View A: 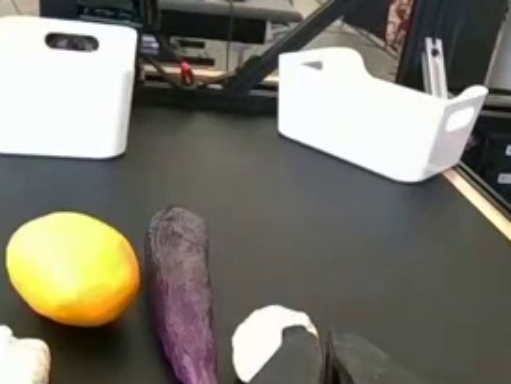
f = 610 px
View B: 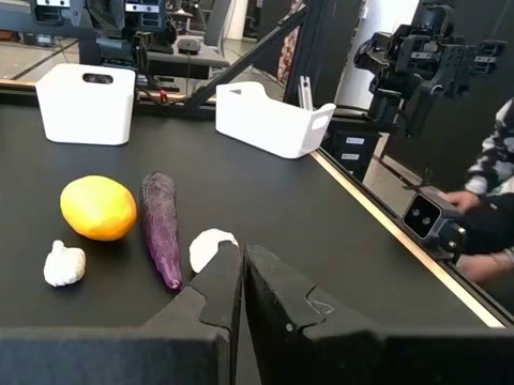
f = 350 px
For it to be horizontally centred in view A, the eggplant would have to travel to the right.
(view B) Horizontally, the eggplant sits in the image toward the left.
